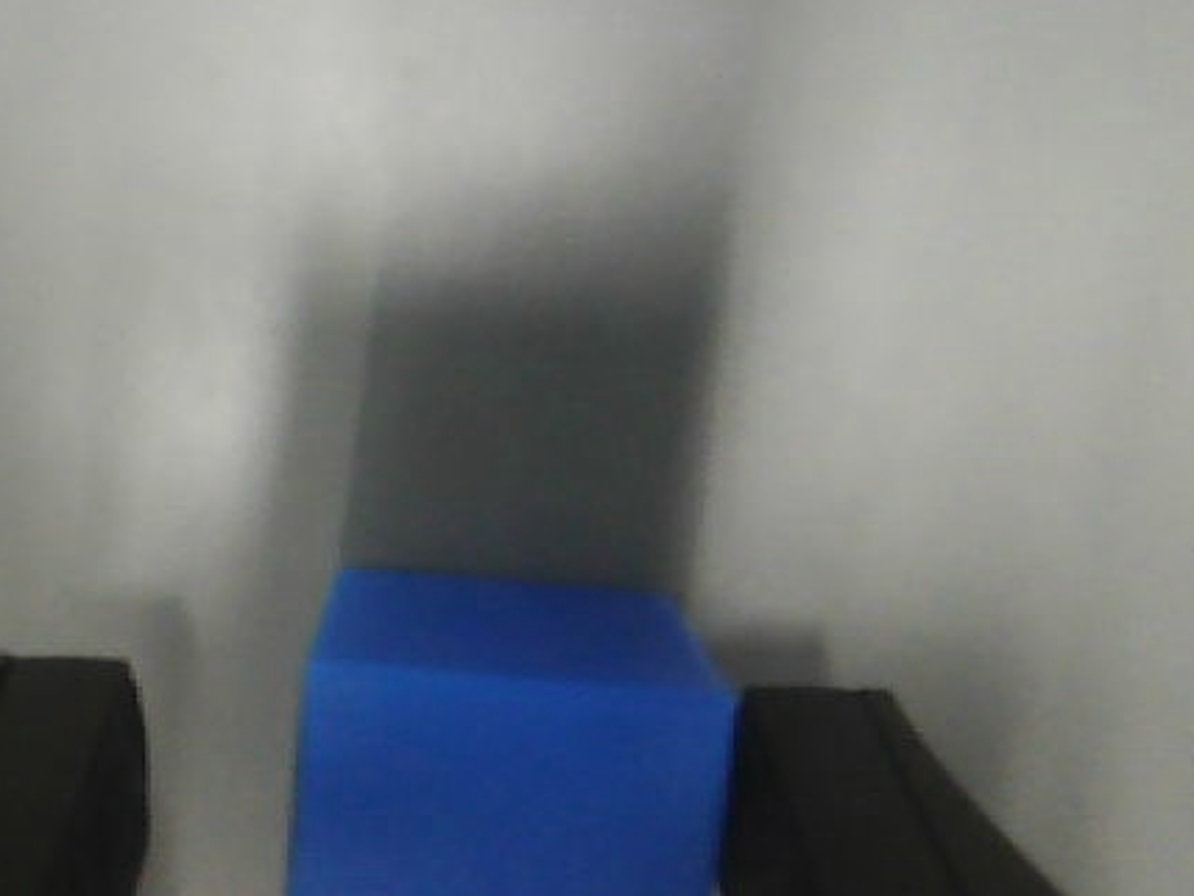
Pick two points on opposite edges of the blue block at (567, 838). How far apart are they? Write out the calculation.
Actual span ≈ 3.4 cm
Opposite edges: (296, 817), (716, 850)
Span in the image = √((716 − 296)² + (850 − 817)²) = 421 px
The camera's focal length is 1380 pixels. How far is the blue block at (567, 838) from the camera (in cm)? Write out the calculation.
Distance from the camera = focal length × actual span ÷ span in the image = 1380 × 3.4 ÷ 421 = 11.1 cm
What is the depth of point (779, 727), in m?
0.112
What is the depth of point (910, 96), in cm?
13.9
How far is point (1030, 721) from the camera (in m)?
0.147
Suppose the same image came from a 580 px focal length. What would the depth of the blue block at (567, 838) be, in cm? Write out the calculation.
Distance from the camera = focal length × actual span ÷ span in the image = 580 × 3.4 ÷ 421 = 4.7 cm
